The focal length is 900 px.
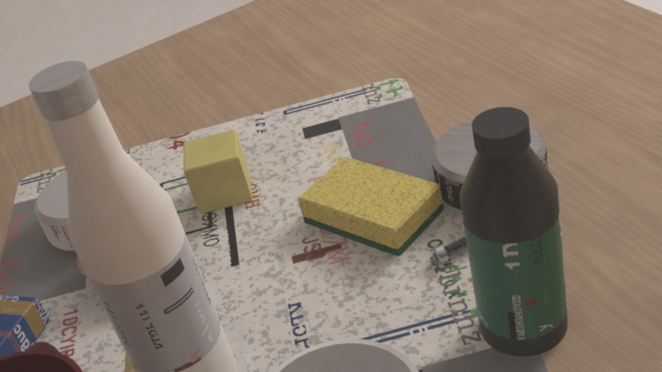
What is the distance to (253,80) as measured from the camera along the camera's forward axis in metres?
0.896

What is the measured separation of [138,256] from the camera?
0.486 meters

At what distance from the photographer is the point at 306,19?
984mm

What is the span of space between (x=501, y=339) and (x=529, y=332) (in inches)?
0.75

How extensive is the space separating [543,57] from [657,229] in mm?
258

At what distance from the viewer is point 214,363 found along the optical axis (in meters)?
0.551

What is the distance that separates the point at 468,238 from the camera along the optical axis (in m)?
0.513

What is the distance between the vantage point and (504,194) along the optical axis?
18.83 inches

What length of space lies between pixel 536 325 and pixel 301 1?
23.51 inches

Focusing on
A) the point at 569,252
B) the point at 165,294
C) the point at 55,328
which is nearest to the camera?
the point at 165,294

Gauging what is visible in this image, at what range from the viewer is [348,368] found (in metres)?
0.484

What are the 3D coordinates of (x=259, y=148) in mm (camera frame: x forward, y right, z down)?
(792, -63, -33)

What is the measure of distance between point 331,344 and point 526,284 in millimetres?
119

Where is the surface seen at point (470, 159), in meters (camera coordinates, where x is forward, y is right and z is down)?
(0.655, 0.102, -0.019)

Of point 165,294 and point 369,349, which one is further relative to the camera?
point 165,294

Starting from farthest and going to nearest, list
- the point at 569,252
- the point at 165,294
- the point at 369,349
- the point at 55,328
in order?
the point at 55,328 → the point at 569,252 → the point at 165,294 → the point at 369,349

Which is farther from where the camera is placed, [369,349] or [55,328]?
[55,328]

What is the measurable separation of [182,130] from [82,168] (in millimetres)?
385

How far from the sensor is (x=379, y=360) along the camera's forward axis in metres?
0.472

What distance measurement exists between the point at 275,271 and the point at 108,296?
173 mm

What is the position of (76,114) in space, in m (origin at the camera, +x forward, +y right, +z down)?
(0.448, -0.127, -0.036)

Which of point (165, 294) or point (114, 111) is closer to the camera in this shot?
point (165, 294)

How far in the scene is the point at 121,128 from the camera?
2.868 feet
